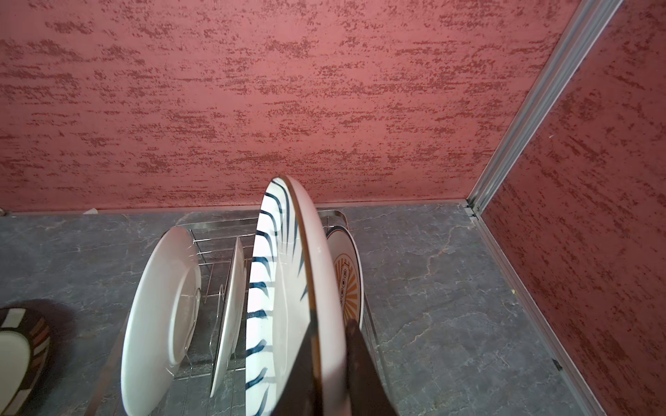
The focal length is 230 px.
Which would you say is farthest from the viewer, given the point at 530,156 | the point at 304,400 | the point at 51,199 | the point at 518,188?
the point at 51,199

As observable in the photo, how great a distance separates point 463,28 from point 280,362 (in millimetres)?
482

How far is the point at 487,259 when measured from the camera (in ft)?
1.597

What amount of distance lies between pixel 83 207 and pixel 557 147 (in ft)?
3.413

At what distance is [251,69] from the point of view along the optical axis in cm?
38.2

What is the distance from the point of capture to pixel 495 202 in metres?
0.580

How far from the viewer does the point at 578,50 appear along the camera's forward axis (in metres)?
0.377

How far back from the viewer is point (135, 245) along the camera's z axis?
49.7 cm

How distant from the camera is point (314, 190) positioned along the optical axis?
1.901 feet

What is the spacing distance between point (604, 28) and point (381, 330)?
1.825ft

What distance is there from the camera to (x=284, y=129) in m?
0.459

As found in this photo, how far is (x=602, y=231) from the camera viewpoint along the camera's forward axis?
0.363 meters

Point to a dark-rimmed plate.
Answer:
(18,353)

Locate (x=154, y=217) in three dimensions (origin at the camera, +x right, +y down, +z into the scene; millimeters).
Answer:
(-410, 35, 549)

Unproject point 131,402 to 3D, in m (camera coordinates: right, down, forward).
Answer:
(-0.180, 0.171, 0.213)

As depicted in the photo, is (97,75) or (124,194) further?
(124,194)

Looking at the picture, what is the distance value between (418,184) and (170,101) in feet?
1.798
